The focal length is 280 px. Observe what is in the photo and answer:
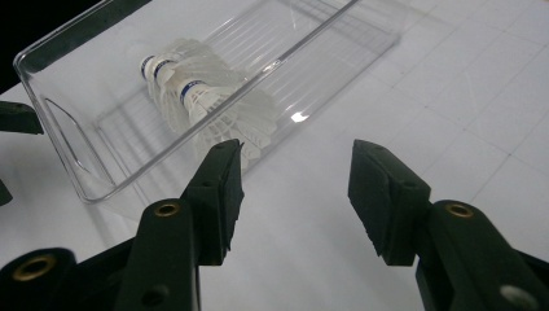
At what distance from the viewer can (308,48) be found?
10.11 inches

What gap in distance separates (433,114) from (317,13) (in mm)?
151

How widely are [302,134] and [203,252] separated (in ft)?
0.498

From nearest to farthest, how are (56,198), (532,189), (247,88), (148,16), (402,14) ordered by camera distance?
(247,88)
(532,189)
(56,198)
(402,14)
(148,16)

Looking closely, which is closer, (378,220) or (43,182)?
(378,220)

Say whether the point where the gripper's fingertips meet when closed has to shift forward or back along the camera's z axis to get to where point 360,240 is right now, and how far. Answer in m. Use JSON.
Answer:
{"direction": "forward", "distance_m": 0.060}

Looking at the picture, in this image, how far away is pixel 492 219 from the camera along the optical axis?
0.165 meters

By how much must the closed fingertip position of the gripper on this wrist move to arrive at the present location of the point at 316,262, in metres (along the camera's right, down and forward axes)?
(0.017, 0.059, 0.059)

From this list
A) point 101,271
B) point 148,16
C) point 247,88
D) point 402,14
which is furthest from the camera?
point 148,16

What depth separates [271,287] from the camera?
0.169 meters

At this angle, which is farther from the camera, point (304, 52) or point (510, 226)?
point (304, 52)

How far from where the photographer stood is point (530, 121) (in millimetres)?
189

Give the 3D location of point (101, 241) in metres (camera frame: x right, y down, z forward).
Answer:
(-0.126, 0.063, 0.204)

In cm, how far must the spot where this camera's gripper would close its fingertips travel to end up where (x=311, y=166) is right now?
9.2

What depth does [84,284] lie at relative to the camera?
0.200 ft

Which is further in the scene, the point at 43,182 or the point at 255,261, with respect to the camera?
the point at 43,182

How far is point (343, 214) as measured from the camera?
0.182 m

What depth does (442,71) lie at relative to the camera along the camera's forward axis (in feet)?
0.726

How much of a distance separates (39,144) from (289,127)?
23.8 centimetres

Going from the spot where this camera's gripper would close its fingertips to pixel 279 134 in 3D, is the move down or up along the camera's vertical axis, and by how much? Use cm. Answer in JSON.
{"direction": "up", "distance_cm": 2.3}

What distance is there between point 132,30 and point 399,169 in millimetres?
351

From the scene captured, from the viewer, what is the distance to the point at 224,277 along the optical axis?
17.7cm

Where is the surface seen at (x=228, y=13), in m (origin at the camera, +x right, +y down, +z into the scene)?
(-0.050, -0.154, 0.305)

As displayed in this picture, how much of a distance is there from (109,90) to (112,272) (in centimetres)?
26.9

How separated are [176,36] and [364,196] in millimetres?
288

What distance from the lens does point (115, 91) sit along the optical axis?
0.915ft

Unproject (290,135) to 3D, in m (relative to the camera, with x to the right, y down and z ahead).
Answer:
(0.013, -0.015, 0.218)
